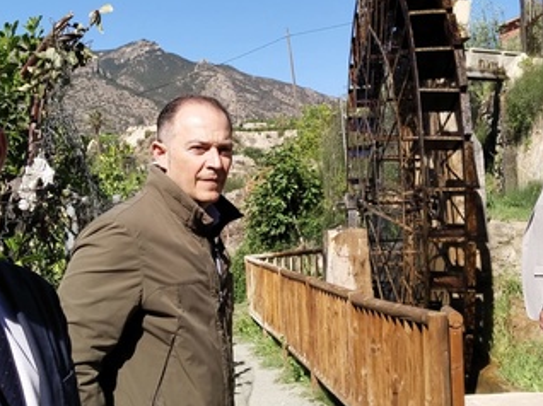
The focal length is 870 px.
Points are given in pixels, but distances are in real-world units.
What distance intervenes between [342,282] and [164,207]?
752cm

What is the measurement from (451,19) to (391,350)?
21.5 feet

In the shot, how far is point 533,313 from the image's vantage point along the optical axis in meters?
4.46

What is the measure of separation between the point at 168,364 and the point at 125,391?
0.49 ft

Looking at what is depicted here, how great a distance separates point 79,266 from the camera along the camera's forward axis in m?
2.43

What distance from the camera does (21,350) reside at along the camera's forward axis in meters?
1.51

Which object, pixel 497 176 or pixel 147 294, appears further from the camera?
pixel 497 176

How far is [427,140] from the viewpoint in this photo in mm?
10797

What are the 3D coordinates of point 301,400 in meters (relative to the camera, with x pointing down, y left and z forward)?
(1.91, -0.29, 8.43)

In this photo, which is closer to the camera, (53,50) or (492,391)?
(53,50)

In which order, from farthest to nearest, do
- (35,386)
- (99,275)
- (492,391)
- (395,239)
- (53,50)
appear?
(395,239) > (492,391) > (53,50) > (99,275) > (35,386)

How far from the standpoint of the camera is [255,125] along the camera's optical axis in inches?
1518

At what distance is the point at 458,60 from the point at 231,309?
28.8 feet

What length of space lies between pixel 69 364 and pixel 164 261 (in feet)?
2.68

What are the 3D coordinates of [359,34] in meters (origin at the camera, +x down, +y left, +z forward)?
(-2.77, -1.45, 14.21)

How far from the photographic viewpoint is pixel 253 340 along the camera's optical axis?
12.9 meters

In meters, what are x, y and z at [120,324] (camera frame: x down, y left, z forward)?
(0.33, 0.41, 2.39)

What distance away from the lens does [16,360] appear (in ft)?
4.82

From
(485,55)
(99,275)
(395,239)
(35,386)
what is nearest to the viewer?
(35,386)

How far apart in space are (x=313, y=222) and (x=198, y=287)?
627 inches

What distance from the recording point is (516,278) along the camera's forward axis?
35.3ft

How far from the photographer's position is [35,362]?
151cm

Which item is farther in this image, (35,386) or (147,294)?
(147,294)
